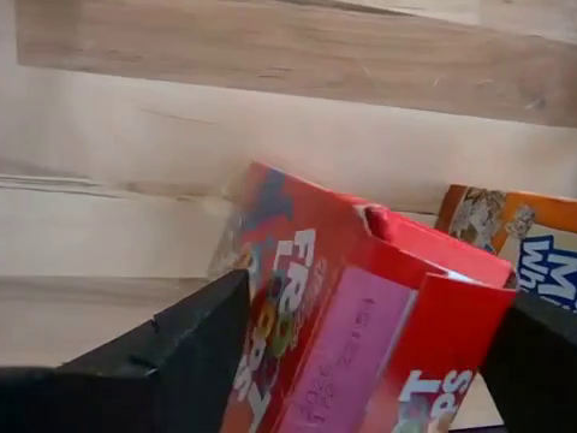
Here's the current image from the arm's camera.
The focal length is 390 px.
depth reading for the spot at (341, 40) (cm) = 18.0
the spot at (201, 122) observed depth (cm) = 17.7
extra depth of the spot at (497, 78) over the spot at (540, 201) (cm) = 5.8
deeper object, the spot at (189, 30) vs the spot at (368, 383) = spot at (189, 30)
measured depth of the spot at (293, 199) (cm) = 11.7
